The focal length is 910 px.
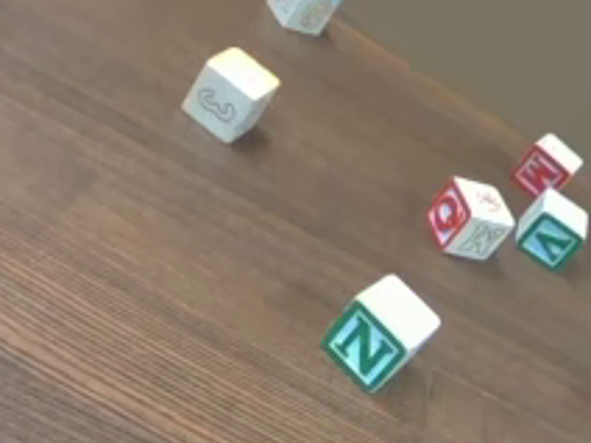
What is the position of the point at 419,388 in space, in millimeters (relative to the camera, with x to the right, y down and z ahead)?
(53, 69, 381)

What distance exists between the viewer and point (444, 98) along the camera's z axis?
1.977ft

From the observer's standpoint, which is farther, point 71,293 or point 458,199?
point 458,199

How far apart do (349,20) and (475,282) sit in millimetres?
234

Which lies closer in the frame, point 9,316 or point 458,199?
point 9,316

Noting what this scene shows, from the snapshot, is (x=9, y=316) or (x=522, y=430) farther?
(x=522, y=430)

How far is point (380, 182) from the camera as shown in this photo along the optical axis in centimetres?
48.4

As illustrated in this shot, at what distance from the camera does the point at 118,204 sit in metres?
0.37

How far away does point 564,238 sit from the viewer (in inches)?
19.63

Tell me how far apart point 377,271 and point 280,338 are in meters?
0.08

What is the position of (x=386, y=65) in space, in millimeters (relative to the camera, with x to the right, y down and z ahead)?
(61, -104, 596)

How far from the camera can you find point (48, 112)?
38.9cm

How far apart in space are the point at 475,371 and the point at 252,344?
0.11m

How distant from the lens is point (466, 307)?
1.445ft

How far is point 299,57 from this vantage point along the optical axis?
0.54 metres

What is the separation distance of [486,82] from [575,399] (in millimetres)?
261

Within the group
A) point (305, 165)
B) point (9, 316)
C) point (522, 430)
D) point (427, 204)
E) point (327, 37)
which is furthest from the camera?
point (327, 37)

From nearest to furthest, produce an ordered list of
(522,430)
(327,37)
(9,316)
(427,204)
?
(9,316) < (522,430) < (427,204) < (327,37)

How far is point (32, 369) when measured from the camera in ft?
0.98

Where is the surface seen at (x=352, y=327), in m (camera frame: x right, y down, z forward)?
(0.024, 0.041, 0.361)

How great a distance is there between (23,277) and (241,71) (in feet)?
0.51

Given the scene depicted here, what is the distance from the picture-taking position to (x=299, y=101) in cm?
50.3

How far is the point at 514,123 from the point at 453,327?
0.25 m
